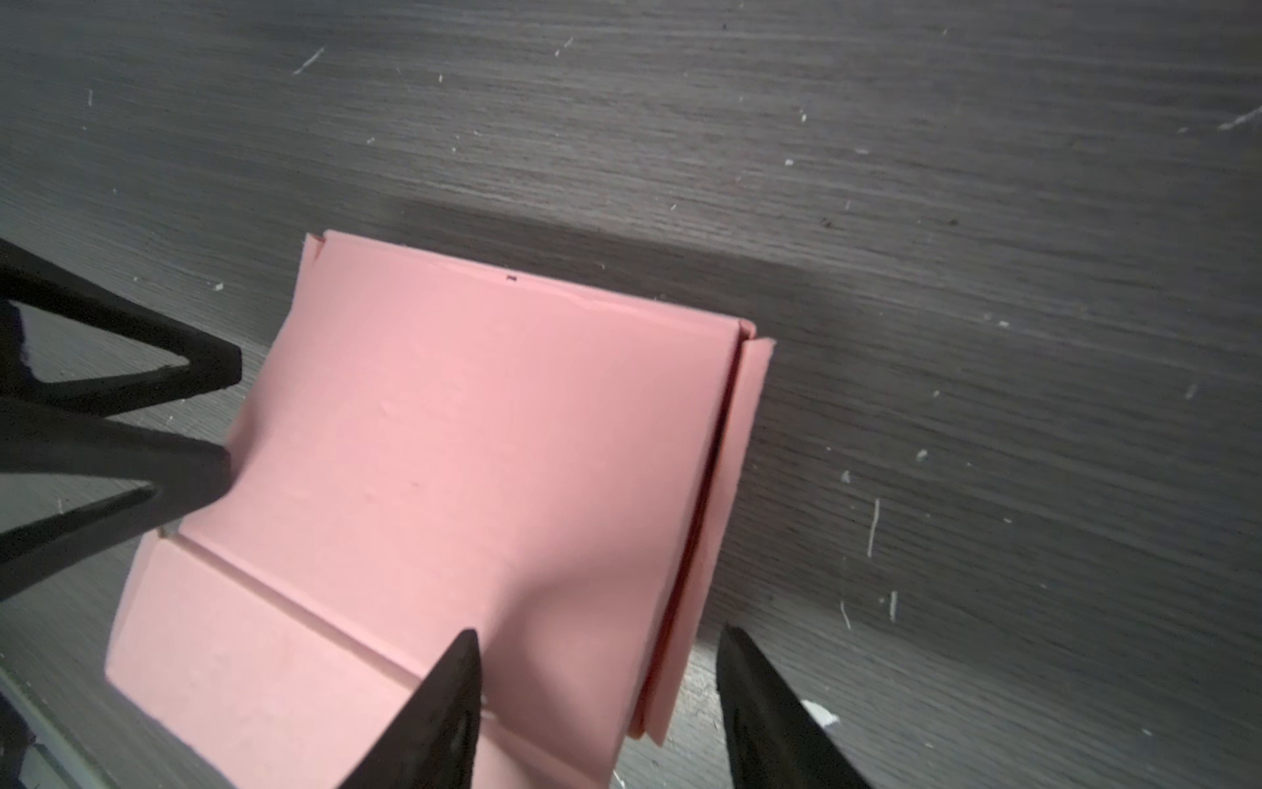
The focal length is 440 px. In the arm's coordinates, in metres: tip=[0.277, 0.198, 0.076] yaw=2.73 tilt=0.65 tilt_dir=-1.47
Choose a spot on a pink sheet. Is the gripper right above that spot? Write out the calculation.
Pink sheet: at (488, 442)
Going straight down, the gripper lands at: (598, 650)
Offset right in the image: about -0.033 m
Offset up in the image: about 0.042 m
Image right, in the arm's axes = (cos(yaw), sin(yaw)) = (cos(2.73), sin(2.73)) = (-0.916, 0.400)
Image up, in the arm's axes = (-sin(yaw), cos(yaw)) = (-0.400, -0.916)
Move = offset right * image right + offset up * image up = -0.033 * (-0.916, 0.400) + 0.042 * (-0.400, -0.916) = (0.013, -0.052) m
New position = tip + move = (0.277, 0.198) + (0.013, -0.052) = (0.290, 0.146) m
Length of the move = sqrt(0.013^2 + (-0.052)^2) = 0.054 m
Lined up (within 0.02 m)? 0.054 >= 0.02, so no
